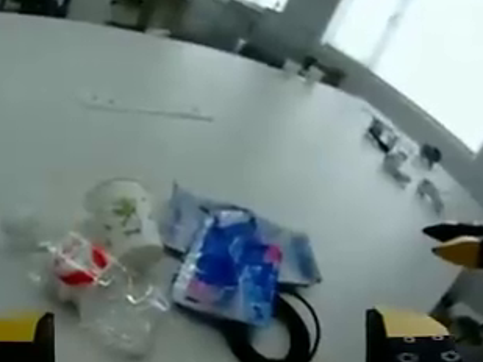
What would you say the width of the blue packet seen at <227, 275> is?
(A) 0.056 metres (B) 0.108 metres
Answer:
(B) 0.108 metres
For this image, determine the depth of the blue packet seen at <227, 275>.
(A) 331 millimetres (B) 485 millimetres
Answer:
(A) 331 millimetres
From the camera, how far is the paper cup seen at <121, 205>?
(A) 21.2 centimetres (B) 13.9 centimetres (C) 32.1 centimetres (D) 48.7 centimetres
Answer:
(C) 32.1 centimetres
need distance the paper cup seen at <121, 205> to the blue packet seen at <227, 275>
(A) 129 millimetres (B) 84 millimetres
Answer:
(A) 129 millimetres
